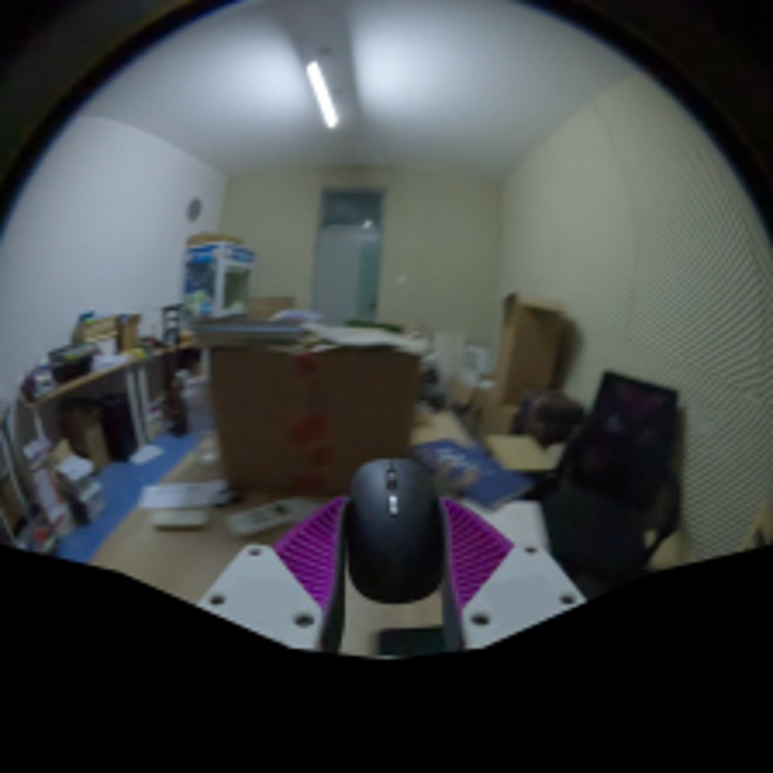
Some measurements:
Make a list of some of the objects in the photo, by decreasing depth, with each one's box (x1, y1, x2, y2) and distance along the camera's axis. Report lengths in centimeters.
- white door: [311, 224, 362, 324], 348.5 cm
- blue and white cabinet: [183, 242, 255, 317], 273.7 cm
- large cardboard box: [466, 383, 518, 442], 246.0 cm
- large cardboard box: [493, 293, 562, 404], 189.9 cm
- wooden desk: [21, 342, 197, 449], 173.7 cm
- blue book: [414, 442, 535, 507], 67.5 cm
- large cardboard box: [211, 345, 421, 497], 53.6 cm
- white power strip: [224, 500, 321, 538], 49.8 cm
- white power strip: [152, 511, 211, 528], 40.2 cm

